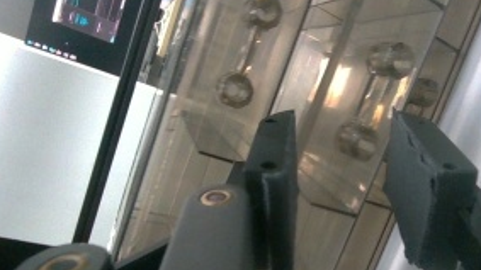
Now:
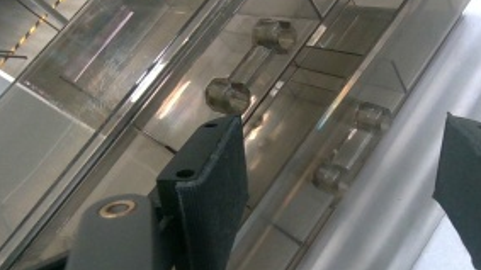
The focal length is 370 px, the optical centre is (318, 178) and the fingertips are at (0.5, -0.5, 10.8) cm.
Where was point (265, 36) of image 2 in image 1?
[249, 18]
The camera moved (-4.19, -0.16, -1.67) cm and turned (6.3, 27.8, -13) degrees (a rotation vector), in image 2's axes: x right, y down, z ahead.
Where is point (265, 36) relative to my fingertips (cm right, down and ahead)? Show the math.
In image 1: (249, 18)
Lens distortion: small
Without the rotation = (249, 18) rotated by (-6.3, -27.8, 13) degrees = (82, 1)
Shift in x = 82 - 265 = -183 px
Pixels from centre = 82 - 318 = -236 px
Depth = (focal length * move right - pixels from centre * move ahead) / shift = (370 * (-4.19) - (-236) * (-1.67)) / (-183) = (-1550.3 - 394.12) / (-183) = -1944.42 / (-183) = 10.6 cm
Right of the camera = (x - centre x) * depth / focal length = (265 - 318) * 10.6 / 370 = -1.5 cm
Down from the camera = (y - centre y) * depth / focal length = (36 - 178) * 10.6 / 370 = -4.1 cm
Offset = (right, down, depth) - fingertips = (-1.5, -4.1, 10.6) - (0.5, -0.5, 10.8) = (-2.0, -3.6, -0.2) cm
Between the fingers? no
